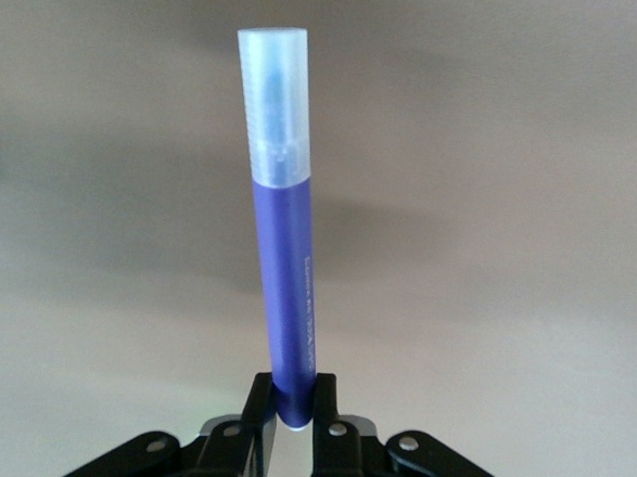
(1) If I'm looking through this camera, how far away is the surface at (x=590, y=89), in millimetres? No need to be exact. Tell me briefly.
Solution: Around 138 mm.
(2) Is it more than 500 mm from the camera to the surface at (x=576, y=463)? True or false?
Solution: false
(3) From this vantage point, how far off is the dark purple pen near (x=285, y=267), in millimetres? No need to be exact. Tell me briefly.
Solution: About 112 mm from the camera.
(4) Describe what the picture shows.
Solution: A black two-fingered gripper holds a purple-blue pen or marker with a translucent pale cap upright in front of a plain, softly shadowed greyish-beige background.
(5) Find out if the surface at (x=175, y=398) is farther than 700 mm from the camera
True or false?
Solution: false
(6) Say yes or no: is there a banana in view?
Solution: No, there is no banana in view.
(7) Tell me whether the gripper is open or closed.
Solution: The gripper is mostly closed, with its fingertips nearly together around an object.
